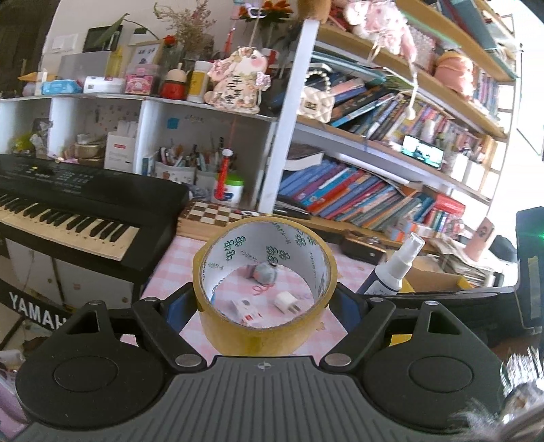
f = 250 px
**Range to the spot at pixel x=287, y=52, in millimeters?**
The camera is separated from the spot at pixel x=287, y=52 by 593 mm.

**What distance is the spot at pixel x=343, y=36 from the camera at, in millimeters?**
The distance from the camera to the spot at pixel x=343, y=36 is 539 mm.

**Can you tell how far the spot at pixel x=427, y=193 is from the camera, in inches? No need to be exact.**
The distance from the camera to the spot at pixel x=427, y=193 is 35 in.

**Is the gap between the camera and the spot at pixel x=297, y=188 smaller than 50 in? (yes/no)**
yes

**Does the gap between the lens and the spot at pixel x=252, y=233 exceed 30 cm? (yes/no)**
no

